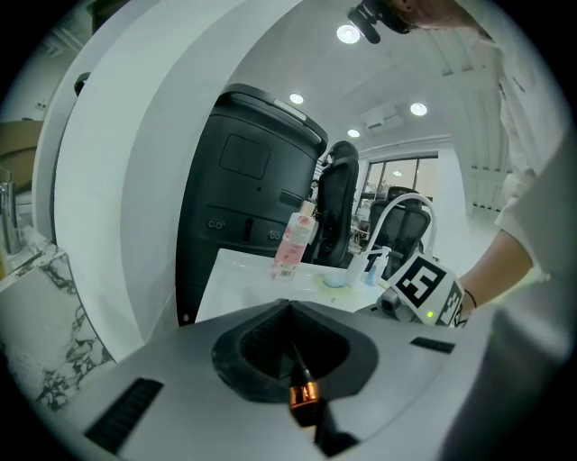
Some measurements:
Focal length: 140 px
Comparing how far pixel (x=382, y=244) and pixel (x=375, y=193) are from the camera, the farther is pixel (x=375, y=193).
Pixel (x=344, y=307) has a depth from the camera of 0.34 metres.
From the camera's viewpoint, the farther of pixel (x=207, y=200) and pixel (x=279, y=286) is pixel (x=207, y=200).
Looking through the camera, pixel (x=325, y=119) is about 4.16 metres away.
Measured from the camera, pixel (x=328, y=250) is 0.77 metres away.
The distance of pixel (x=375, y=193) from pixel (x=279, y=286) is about 6.39 metres.
